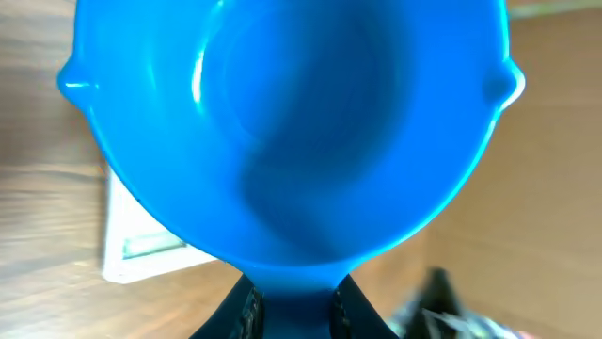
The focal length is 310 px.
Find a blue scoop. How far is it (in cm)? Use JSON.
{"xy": [293, 116], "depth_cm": 10.6}
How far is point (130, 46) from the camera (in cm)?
8.2
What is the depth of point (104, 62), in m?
0.075
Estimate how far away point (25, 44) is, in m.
0.210
